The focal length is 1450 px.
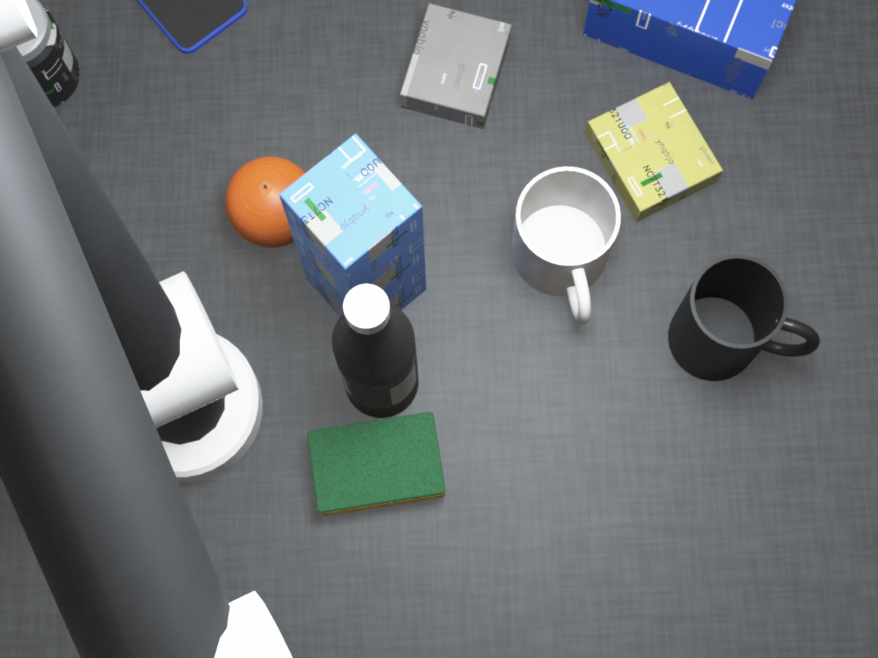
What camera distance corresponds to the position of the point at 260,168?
1150mm

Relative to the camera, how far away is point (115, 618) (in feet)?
2.042

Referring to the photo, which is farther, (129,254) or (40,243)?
(129,254)

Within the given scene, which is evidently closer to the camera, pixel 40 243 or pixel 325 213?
pixel 40 243

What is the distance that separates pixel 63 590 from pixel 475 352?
0.591m

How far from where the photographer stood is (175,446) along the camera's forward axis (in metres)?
1.124

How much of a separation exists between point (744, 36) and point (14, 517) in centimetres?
69.9

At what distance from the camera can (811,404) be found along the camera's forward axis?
1166mm

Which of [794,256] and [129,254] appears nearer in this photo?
[129,254]

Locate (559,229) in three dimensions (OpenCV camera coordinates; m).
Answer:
(0.100, -0.083, 1.200)

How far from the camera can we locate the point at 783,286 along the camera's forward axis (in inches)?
42.28

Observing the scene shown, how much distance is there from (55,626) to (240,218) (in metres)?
0.350

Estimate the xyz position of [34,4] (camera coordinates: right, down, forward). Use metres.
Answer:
(-0.321, -0.258, 1.145)

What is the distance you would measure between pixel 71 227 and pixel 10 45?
0.081m

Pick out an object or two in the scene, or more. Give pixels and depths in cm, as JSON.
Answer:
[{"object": "box", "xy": [653, 151], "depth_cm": 119.0}, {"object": "mug", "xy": [734, 316], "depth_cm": 118.0}]

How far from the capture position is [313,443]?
1.132 metres

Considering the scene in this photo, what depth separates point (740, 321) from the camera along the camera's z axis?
1.179 m

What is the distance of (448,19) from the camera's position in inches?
48.07
